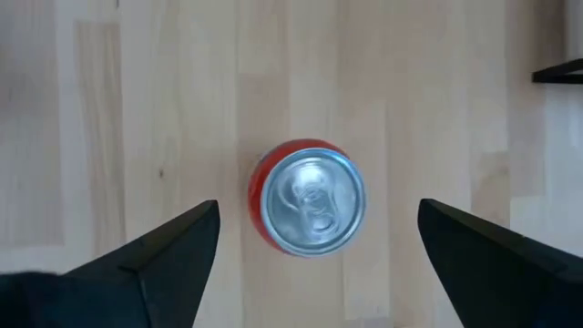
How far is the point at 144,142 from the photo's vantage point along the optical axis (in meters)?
0.25

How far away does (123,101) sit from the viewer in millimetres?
243

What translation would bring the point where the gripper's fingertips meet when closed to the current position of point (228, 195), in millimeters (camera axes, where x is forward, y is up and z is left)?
(151, -10, 65)

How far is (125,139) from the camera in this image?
0.24 m

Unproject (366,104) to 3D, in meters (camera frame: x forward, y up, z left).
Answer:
(0.281, 0.055, -0.071)

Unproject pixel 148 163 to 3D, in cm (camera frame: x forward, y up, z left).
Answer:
(24.8, -0.1, 11.9)

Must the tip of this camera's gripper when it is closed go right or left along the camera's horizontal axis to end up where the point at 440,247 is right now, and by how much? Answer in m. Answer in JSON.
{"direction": "right", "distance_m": 0.037}

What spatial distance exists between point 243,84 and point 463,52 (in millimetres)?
222

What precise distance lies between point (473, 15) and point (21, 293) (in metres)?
0.38

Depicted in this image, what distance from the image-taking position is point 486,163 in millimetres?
306

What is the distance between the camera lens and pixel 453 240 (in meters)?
0.09

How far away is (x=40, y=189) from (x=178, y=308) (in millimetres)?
234

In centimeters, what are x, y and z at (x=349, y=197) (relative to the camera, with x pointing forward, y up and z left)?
(15.2, -1.8, -3.0)

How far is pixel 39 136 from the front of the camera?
0.23 m

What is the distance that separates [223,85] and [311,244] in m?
0.17

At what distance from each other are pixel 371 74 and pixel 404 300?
224mm

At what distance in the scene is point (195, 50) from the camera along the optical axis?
252 mm

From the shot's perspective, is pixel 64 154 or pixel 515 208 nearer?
pixel 64 154

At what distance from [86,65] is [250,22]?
0.14 metres

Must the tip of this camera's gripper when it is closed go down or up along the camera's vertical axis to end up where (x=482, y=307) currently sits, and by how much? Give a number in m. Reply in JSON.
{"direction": "down", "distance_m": 0.019}

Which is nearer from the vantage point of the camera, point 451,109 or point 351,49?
point 351,49

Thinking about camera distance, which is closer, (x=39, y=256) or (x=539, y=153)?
(x=39, y=256)

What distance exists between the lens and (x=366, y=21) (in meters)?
0.28

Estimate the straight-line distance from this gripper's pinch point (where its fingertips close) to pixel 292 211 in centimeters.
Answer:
3.8

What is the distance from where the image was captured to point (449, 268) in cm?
9.0
